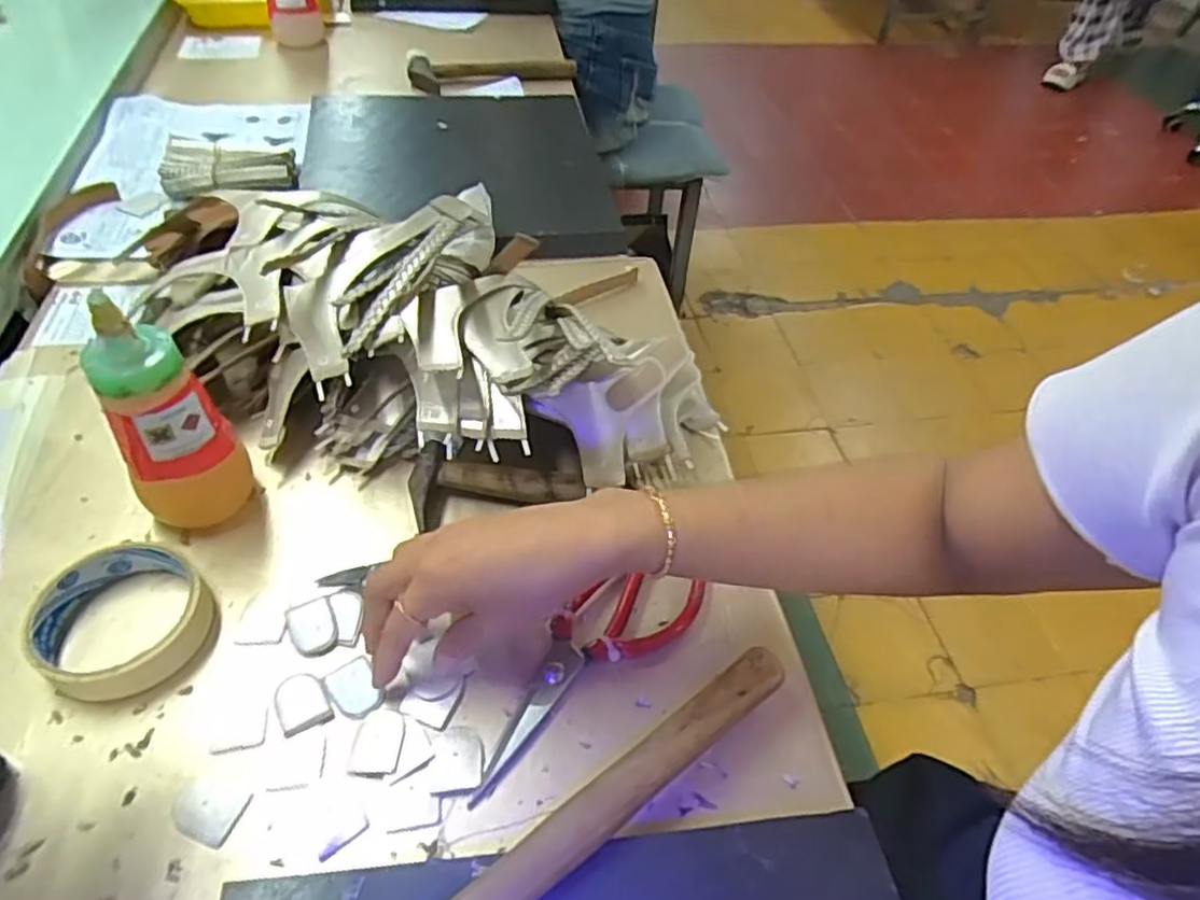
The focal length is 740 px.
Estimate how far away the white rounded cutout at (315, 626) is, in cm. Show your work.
Edge pixels: (304, 602), (322, 655)
True size across the view ≈ 3.3 cm
Size in pixels = √((322 − 304)² + (655 − 602)²) = 56 px
Distance from the camera = focal length × true size ÷ size in pixels = 740 × 3.3 ÷ 56 = 43.6 cm
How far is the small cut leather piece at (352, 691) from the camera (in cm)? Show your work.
Edge pixels: (340, 665), (367, 714)
True size across the view ≈ 3.0 cm
Size in pixels = √((367 − 340)² + (714 − 665)²) = 56 px
Distance from the camera = focal length × true size ÷ size in pixels = 740 × 3.0 ÷ 56 = 39.6 cm
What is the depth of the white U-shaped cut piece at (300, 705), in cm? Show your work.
Edge pixels: (288, 677), (310, 728)
True size across the view ≈ 3.0 cm
Size in pixels = √((310 − 288)² + (728 − 677)²) = 56 px
Distance from the camera = focal length × true size ÷ size in pixels = 740 × 3.0 ÷ 56 = 39.6 cm
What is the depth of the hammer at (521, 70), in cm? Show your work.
Edge pixels: (406, 72), (574, 80)
True size across the view ≈ 21.7 cm
Size in pixels = √((574 − 406)² + (80 − 72)²) = 168 px
Distance from the camera = focal length × true size ÷ size in pixels = 740 × 21.7 ÷ 168 = 95.6 cm
